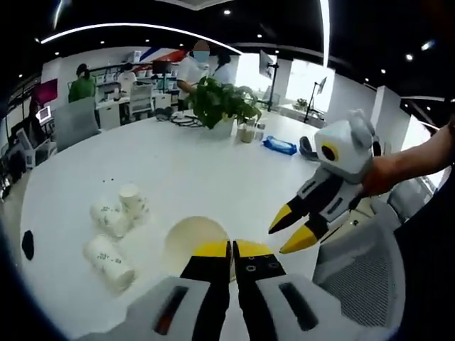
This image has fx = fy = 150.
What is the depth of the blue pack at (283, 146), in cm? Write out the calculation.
Real span ~ 17.8 cm
Edges: (263, 139), (296, 152)
Span in pixels = sqrt((296 - 263)**2 + (152 - 139)**2) = 35 px
Depth = focal length * real span / span in pixels = 150 * 17.8 / 35 = 76.3 cm
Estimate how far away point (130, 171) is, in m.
0.43
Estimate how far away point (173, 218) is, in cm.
31.7
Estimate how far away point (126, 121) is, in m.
2.23
